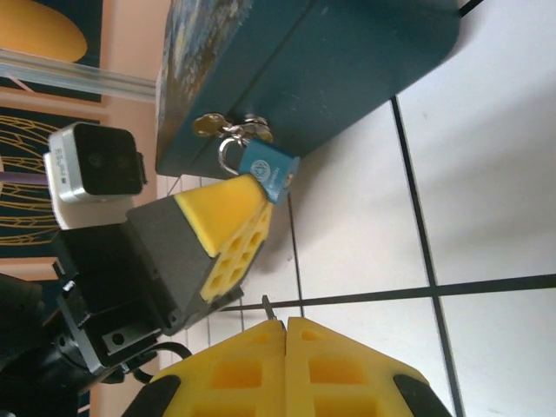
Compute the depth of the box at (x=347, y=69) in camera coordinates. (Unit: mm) around 134 millimetres
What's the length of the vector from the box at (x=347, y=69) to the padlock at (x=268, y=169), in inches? around 2.2 inches
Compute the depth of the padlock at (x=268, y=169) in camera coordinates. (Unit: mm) around 160 millimetres
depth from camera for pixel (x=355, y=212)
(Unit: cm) around 17.6 centimetres
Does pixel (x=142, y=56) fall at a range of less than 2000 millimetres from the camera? yes
